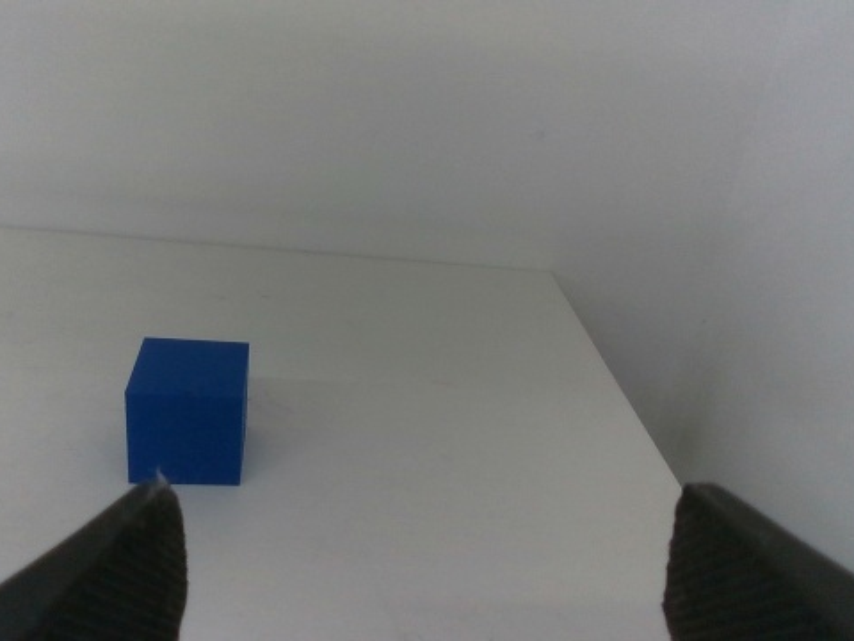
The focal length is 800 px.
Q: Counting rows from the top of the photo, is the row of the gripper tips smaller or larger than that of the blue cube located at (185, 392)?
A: Larger.
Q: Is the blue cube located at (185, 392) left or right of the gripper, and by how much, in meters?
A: 0.098 m to the left.
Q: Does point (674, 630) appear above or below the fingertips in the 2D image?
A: Below.
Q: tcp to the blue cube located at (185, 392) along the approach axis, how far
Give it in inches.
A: 8.9 in.
